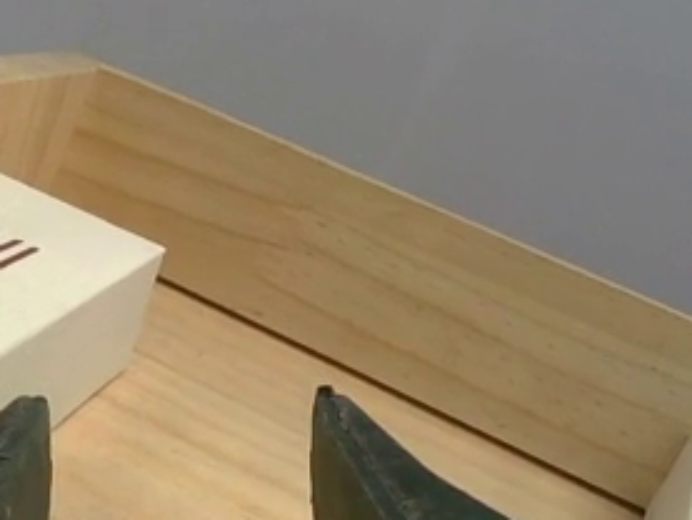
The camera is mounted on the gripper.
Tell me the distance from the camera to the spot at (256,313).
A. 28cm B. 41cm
A
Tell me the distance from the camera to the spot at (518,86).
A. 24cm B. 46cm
B
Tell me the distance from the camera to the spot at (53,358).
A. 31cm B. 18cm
B
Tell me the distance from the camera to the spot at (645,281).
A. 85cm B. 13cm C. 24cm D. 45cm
D
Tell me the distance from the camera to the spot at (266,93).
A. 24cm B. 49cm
B
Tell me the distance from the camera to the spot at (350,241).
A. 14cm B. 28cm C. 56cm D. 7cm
B
